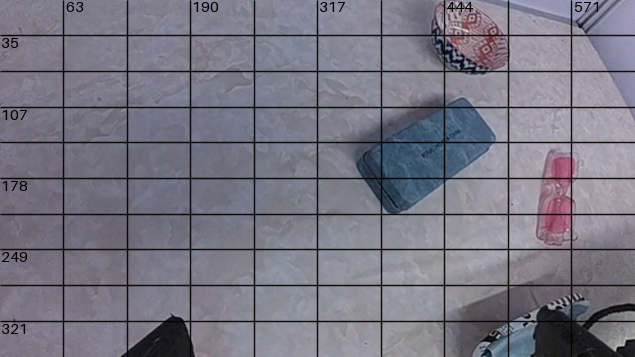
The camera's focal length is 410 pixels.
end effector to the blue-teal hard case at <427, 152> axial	0.288 m
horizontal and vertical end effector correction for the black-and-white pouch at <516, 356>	Right 0.147 m, down 0.235 m
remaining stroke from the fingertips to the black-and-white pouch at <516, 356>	0.138 m
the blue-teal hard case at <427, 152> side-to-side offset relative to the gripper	Right 0.067 m
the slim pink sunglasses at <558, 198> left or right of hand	Right
